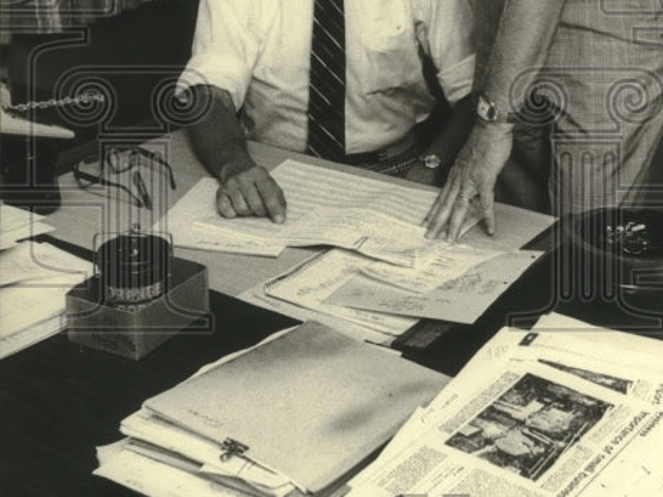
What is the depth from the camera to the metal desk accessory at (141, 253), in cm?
136.2
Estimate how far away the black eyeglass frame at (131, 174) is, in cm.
187.5
